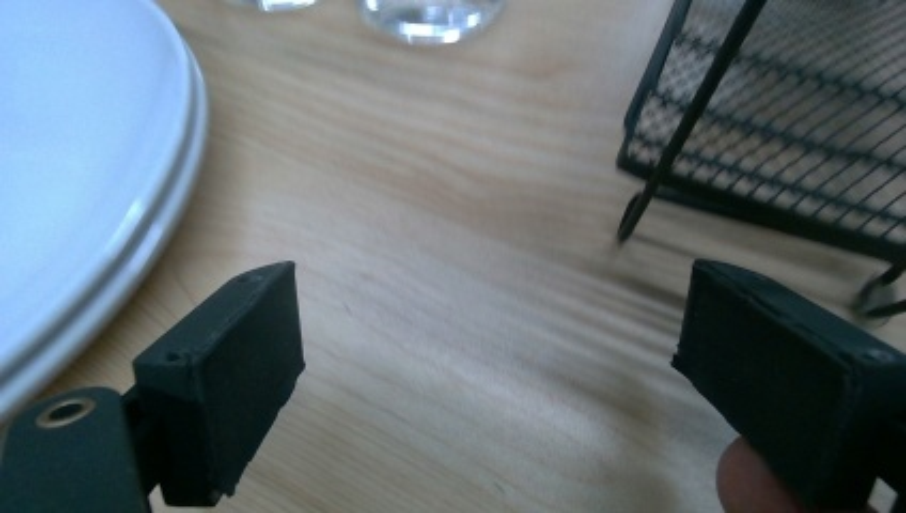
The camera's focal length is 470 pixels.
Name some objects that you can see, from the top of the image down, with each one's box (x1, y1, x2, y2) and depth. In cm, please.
black wire rack: [618, 0, 906, 316]; 15.6 cm
white plate: [0, 0, 207, 421]; 15.7 cm

